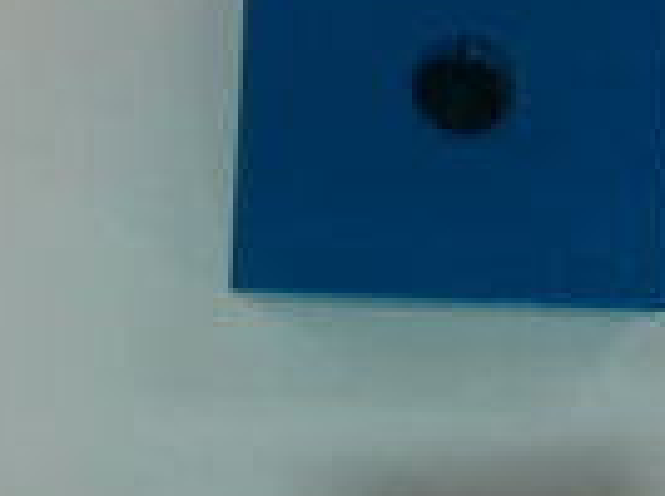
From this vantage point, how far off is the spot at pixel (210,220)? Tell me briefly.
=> The spot at pixel (210,220) appears at a camera distance of 0.267 m.
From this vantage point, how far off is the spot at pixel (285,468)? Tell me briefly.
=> The spot at pixel (285,468) appears at a camera distance of 0.264 m.
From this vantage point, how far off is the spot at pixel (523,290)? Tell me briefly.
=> The spot at pixel (523,290) appears at a camera distance of 0.237 m.
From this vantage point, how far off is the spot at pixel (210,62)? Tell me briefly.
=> The spot at pixel (210,62) appears at a camera distance of 0.270 m.
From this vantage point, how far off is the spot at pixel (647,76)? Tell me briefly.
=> The spot at pixel (647,76) appears at a camera distance of 0.240 m.
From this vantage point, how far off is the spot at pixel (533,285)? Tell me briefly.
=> The spot at pixel (533,285) appears at a camera distance of 0.238 m.
